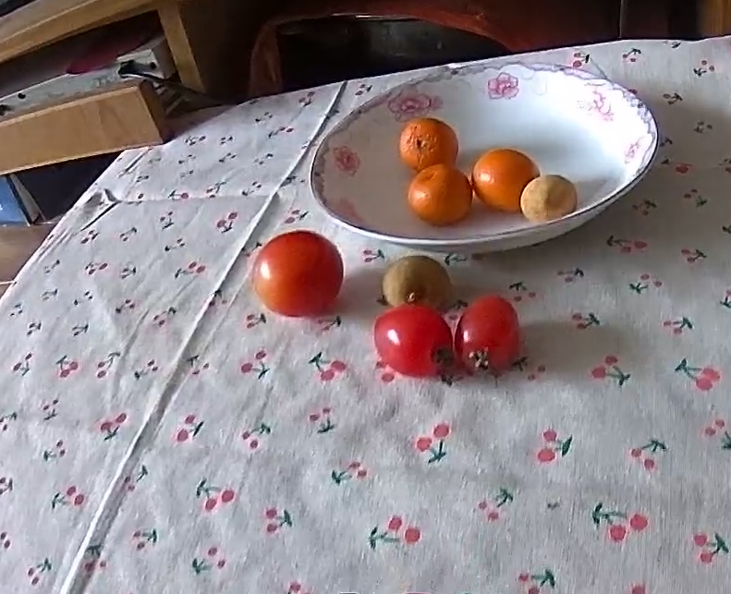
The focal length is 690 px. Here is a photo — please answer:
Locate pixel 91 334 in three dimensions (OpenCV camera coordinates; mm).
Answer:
(-158, 16, 377)

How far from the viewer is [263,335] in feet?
1.104

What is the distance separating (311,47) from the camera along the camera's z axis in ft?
1.880

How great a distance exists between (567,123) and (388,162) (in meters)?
0.108

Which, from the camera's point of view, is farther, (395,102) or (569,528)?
(395,102)

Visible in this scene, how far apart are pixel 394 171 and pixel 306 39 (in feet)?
0.786

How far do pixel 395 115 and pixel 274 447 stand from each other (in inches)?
9.19

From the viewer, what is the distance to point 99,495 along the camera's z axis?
0.288 meters

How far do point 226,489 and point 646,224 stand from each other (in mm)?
237

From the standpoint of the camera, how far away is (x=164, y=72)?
567 millimetres

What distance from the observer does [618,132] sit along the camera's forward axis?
35.9cm

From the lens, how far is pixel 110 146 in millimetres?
567

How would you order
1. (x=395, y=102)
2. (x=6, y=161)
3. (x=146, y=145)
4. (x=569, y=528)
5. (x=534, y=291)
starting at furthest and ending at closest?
(x=6, y=161)
(x=146, y=145)
(x=395, y=102)
(x=534, y=291)
(x=569, y=528)

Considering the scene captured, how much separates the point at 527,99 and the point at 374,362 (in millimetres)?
211

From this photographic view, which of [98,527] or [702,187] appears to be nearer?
[98,527]

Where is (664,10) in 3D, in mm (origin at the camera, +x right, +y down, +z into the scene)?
(262, -278, 555)

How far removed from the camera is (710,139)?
0.370 metres

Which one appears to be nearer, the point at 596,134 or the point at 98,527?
the point at 98,527

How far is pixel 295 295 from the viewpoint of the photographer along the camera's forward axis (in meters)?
0.317

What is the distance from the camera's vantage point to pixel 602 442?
0.793 ft

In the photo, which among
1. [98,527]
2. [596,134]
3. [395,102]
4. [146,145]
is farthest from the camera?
[146,145]

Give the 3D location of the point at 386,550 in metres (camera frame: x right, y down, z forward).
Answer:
(0.007, 0.090, 0.234)

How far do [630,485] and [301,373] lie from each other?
15.3 cm
